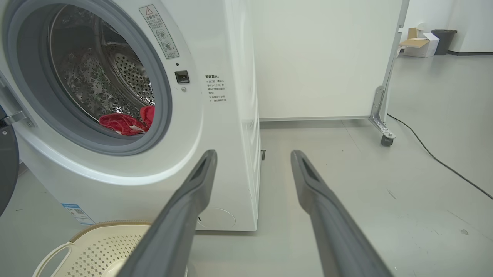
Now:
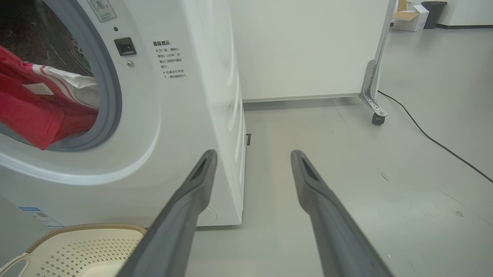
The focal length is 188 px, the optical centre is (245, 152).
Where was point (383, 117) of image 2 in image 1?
[391, 139]
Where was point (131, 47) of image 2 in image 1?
[187, 77]
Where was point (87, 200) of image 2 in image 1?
[124, 199]
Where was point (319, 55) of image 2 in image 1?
[330, 81]
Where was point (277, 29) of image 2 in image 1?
[293, 58]
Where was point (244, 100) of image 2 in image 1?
[261, 119]
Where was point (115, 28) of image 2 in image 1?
[177, 64]
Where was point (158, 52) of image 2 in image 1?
[208, 82]
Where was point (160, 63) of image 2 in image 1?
[208, 90]
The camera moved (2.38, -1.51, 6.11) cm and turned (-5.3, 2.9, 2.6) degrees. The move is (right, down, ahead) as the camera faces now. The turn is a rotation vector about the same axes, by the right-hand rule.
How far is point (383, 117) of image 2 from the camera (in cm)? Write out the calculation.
In image 1: (391, 139)
Lens distortion: small
With the camera's turn undone = (391, 139) rotated by (5.3, -2.9, -2.6) degrees = (377, 116)
Parallax in x = 377 - 383 = -6 px, too small to triangulate
Estimated depth ≈ 74.2 cm
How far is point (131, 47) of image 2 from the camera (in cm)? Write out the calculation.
In image 1: (187, 77)
Lens distortion: small
With the camera's turn undone = (187, 77) rotated by (5.3, -2.9, -2.6) degrees = (170, 58)
Parallax in x = 170 - 131 = 39 px
Pixels from centre = 170 - 245 = -75 px
Depth = (focal length * move right - pixels from centre * move ahead) / parallax = (188 * 2.38 - (-75) * 6.11) / 39 = (447.44 - (-458.25)) / 39 = 905.69 / 39 = 23.2 cm
